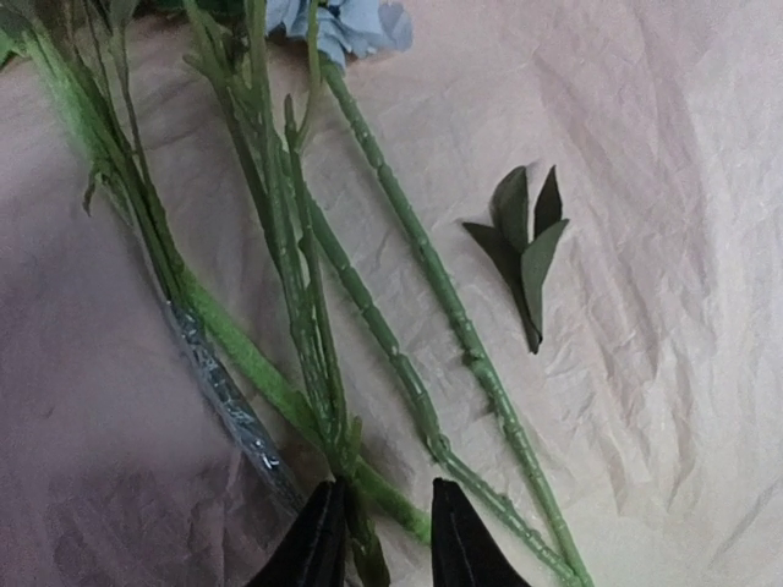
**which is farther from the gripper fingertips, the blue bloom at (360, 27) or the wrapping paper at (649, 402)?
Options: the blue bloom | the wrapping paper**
the blue bloom

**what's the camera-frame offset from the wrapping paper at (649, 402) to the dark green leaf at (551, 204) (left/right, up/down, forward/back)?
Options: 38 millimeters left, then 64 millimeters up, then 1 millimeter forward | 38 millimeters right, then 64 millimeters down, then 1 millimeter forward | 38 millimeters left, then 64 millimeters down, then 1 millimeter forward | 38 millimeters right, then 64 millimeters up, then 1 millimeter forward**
38 millimeters left, then 64 millimeters up, then 1 millimeter forward

